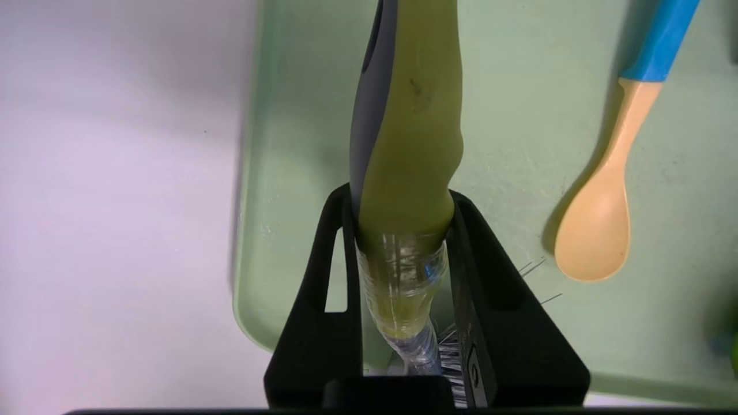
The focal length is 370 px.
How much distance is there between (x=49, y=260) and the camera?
0.201 m

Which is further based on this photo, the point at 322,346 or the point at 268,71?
the point at 268,71

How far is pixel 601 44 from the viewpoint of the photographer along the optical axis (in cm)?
16.6

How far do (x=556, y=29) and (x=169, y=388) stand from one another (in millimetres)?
301

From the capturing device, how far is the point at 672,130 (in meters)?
0.183

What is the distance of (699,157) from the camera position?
189 millimetres

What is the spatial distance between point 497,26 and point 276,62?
0.098m

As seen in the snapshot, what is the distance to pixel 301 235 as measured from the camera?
7.81 inches

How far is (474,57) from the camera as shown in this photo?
0.545ft

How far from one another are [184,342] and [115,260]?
6.4 centimetres

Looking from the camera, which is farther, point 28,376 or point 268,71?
point 28,376

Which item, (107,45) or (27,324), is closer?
(107,45)

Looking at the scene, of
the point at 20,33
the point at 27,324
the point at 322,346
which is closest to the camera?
the point at 322,346

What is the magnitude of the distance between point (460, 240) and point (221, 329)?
0.167 metres

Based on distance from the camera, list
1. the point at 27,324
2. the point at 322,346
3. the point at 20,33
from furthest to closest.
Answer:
the point at 27,324
the point at 20,33
the point at 322,346

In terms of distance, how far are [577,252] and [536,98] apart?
0.088 meters

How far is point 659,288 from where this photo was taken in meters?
0.222

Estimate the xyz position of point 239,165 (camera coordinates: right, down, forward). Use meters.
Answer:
(-0.064, -0.022, 0.184)

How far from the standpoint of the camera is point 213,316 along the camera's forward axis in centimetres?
22.0

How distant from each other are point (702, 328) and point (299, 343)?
0.897 ft

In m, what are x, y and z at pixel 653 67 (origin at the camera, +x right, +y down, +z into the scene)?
(0.122, -0.061, 0.157)

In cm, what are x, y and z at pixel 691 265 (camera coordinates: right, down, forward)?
(19.0, 3.3, 21.6)

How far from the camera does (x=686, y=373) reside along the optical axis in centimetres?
25.2
